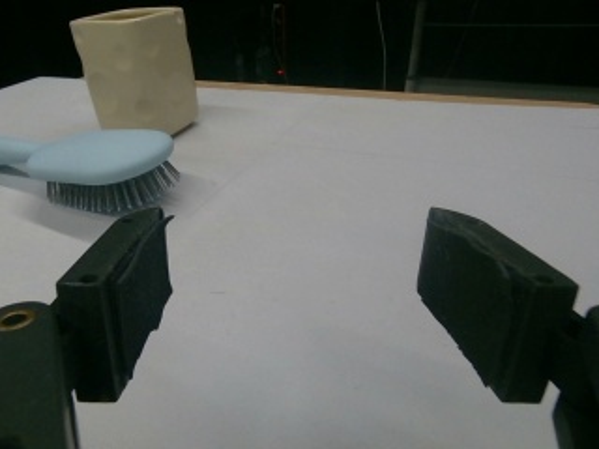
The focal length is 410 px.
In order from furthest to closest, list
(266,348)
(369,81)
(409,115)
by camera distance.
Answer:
(369,81) → (409,115) → (266,348)

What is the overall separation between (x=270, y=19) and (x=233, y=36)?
0.799ft

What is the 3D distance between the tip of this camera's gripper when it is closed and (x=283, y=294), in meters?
0.091

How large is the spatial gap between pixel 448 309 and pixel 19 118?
0.540 metres

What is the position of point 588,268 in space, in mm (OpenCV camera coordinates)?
(140, 22, 212)

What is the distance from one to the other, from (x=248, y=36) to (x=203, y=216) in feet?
6.140

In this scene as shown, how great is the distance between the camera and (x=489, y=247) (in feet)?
0.274

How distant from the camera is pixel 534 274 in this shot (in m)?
0.073

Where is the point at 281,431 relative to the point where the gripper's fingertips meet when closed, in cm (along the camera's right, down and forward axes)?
(-0.5, 6.6, 2.9)

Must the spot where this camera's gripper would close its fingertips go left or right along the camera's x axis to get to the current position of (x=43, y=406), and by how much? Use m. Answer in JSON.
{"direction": "left", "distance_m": 0.029}

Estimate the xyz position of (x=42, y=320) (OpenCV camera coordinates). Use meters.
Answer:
(-0.041, 0.015, 0.060)

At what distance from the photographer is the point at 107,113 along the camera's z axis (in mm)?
361

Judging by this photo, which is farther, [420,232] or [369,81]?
[369,81]

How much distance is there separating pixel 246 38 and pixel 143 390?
1988 mm

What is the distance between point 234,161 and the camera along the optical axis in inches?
13.06

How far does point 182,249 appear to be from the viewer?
23.3cm

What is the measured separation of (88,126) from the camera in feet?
1.407

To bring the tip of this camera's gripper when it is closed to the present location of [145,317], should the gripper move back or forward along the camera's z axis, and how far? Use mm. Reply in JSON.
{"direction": "back", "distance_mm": 32}

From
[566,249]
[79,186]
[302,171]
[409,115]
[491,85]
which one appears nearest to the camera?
[566,249]

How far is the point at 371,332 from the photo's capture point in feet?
0.589

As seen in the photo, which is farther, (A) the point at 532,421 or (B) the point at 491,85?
(B) the point at 491,85

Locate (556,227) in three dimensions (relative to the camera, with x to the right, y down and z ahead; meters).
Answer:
(0.143, 0.002, 0.241)

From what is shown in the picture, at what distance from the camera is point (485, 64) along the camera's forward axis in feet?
5.161

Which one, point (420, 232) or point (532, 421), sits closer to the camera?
point (532, 421)

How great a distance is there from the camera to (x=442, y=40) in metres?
1.585

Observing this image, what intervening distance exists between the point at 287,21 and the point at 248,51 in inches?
8.90

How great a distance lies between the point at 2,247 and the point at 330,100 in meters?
0.352
